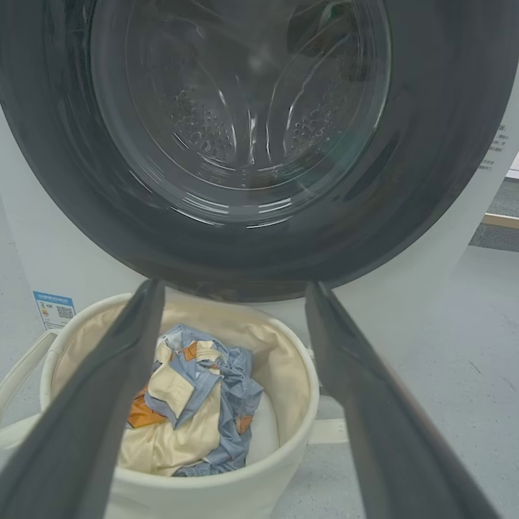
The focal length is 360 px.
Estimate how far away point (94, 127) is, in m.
0.400
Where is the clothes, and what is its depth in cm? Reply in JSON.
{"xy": [195, 404], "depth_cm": 37.5}
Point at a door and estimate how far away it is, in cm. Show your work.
Position in the image: (435, 180)
Edges: (21, 150), (487, 150)
Apparent size = 487 − 21 = 466 px
Real size ≈ 46.4 cm
Distance from the camera = focal length × real size ÷ apparent size = 360 × 46.4 ÷ 466 = 35.8 cm
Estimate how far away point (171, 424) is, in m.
0.377
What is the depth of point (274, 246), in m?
0.417
